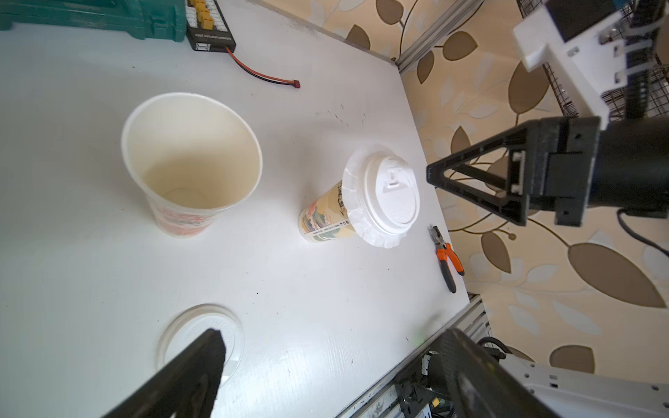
what is distance of the spot at pixel x=129, y=24 to the camera
Report lengths in inches. Just the number.
11.6
Could you tell me how far apart the spot at pixel x=442, y=370 and the spot at pixel x=495, y=99 really are (inches)? Just the number.
24.4
Guess how far the spot at pixel x=589, y=184 is from the lens. Report lengths in inches. Just the number.
6.2
So how far away from us is the spot at pixel x=216, y=40 in this picture (inches)? Just the number.
14.6
Of the spot at pixel x=234, y=351 and the spot at pixel x=442, y=370, which sits deeper in the scene?
spot at pixel x=442, y=370
How far is the spot at pixel x=495, y=99 from where the picture was taken (inches)? Just the number.
24.1
